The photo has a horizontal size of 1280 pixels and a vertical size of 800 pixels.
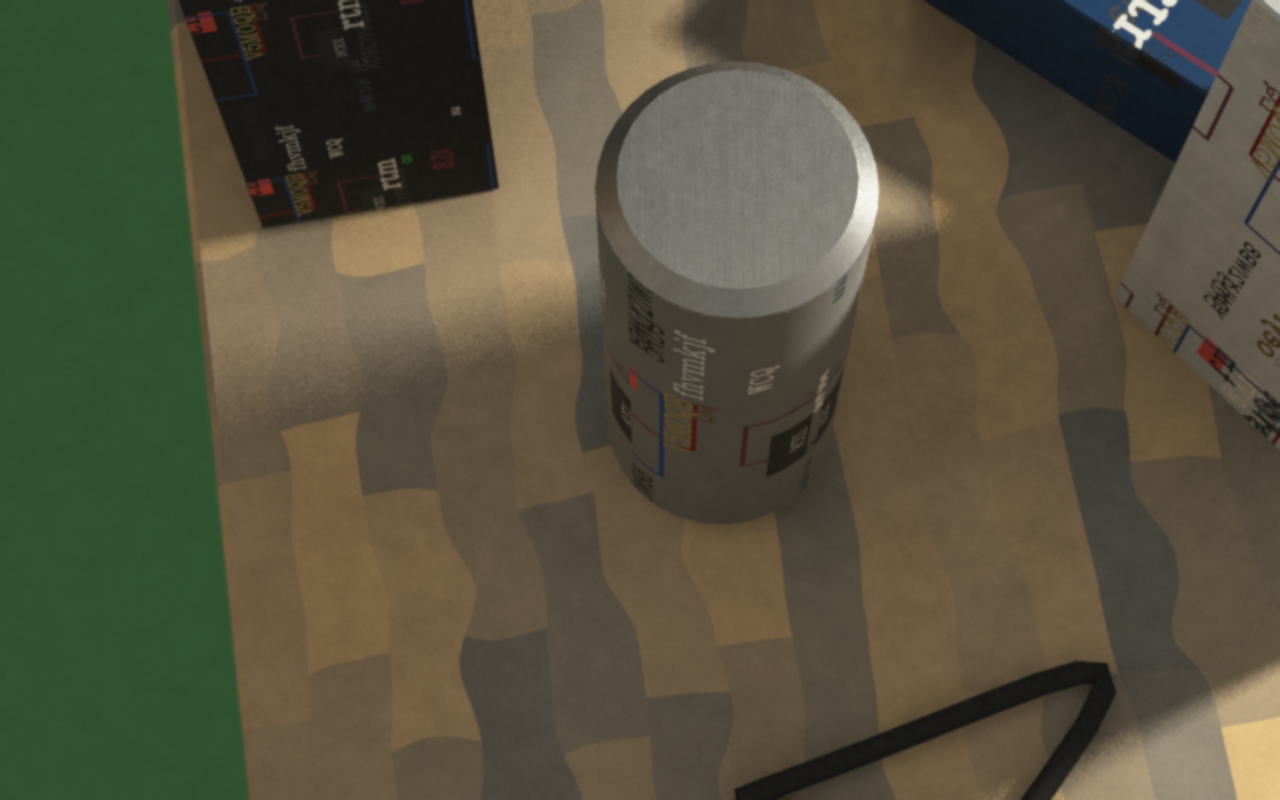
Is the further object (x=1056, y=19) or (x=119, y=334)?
(x=119, y=334)

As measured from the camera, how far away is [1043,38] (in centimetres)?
58.1

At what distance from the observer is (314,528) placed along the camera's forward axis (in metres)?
0.556

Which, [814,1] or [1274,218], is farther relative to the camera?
[814,1]

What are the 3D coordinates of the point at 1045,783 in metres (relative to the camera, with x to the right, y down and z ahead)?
(0.091, 0.086, 0.529)

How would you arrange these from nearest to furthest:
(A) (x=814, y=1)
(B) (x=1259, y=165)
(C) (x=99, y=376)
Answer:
1. (B) (x=1259, y=165)
2. (A) (x=814, y=1)
3. (C) (x=99, y=376)

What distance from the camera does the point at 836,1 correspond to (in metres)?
0.605

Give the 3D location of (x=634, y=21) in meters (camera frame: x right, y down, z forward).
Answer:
(-0.001, -0.096, 0.603)

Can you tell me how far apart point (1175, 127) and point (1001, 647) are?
0.442 ft

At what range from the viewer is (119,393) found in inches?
61.40

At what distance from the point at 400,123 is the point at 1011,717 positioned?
7.68 inches

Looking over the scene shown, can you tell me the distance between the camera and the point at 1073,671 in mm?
537

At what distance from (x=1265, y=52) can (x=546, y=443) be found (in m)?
0.196

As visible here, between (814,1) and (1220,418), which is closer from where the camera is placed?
(1220,418)

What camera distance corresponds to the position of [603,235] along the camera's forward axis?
1.448 feet

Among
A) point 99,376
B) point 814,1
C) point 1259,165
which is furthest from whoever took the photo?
point 99,376

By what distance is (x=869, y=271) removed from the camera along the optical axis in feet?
1.898

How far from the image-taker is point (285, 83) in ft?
1.701

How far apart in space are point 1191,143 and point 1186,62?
0.068m

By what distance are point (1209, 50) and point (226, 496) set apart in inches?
10.02

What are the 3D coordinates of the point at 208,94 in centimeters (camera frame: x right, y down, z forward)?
(-10.9, -7.7, 59.6)

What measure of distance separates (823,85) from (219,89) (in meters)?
0.160

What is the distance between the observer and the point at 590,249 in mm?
581
